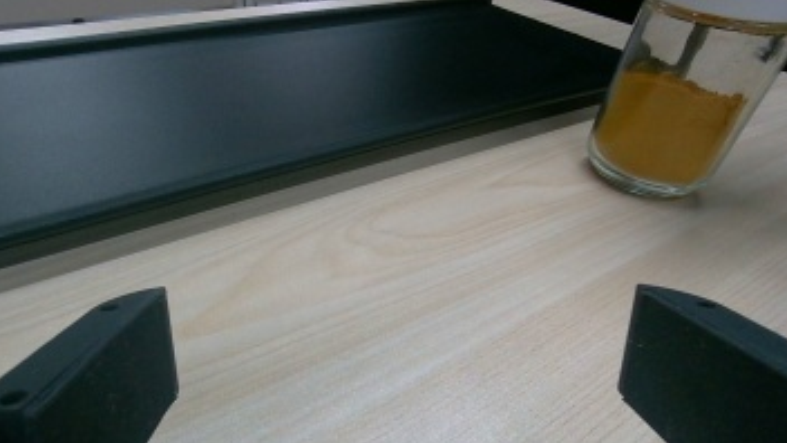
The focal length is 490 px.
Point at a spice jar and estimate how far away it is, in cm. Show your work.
Location: (680, 104)
Edges: (631, 36), (752, 113)
Size in pixels = √((752 − 631)² + (113 − 36)²) = 143 px
Physical size ≈ 5.4 cm
Depth = focal length × physical size / size in pixels = 490 × 5.4 / 143 = 18.5 cm
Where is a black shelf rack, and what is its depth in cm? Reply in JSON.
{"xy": [220, 121], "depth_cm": 21.5}
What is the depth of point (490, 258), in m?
0.17
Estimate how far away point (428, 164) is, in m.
0.22
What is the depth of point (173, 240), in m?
0.17
